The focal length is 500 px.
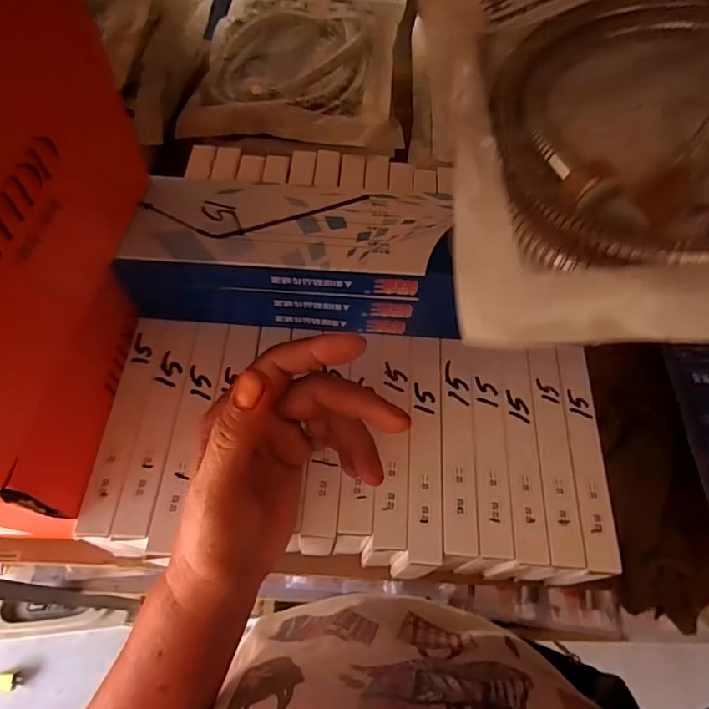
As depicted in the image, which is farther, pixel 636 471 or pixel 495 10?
pixel 636 471

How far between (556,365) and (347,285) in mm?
164

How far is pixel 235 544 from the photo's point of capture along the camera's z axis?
23.0 cm

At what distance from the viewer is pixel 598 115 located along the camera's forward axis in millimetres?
225

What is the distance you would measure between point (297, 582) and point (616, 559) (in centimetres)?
55.8

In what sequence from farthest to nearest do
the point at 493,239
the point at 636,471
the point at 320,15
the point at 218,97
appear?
the point at 320,15
the point at 218,97
the point at 636,471
the point at 493,239

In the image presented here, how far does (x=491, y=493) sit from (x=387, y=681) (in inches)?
4.62

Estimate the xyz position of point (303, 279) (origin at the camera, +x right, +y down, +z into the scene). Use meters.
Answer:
(-0.031, -0.046, 0.305)

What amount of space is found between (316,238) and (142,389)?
0.15m

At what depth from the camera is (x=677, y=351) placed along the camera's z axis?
0.40 m

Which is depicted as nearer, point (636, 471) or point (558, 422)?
point (558, 422)

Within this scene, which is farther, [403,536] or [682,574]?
[682,574]

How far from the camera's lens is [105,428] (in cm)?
31.0

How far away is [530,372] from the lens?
0.35 meters

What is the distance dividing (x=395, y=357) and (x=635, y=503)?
210 millimetres

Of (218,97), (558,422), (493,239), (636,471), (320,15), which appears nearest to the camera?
(493,239)

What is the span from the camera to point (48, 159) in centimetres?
21.6

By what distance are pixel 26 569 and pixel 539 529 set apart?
756 millimetres

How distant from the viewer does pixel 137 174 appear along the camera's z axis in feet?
0.97

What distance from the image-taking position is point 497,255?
184mm

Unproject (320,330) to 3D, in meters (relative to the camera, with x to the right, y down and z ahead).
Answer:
(-0.024, -0.017, 0.355)

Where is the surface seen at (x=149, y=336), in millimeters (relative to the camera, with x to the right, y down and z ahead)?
(-139, -12, 343)

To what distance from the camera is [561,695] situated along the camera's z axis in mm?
264
